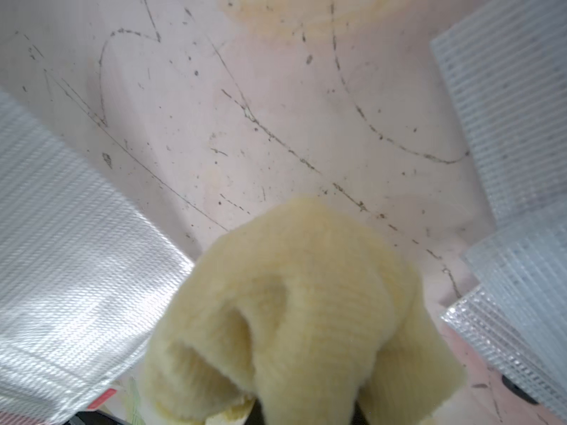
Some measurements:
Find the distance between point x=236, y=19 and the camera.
10.9 cm
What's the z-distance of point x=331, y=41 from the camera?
9.7 cm
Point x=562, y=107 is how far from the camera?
7.4 cm
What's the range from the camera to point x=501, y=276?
9.8 cm
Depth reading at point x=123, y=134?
16.2 cm
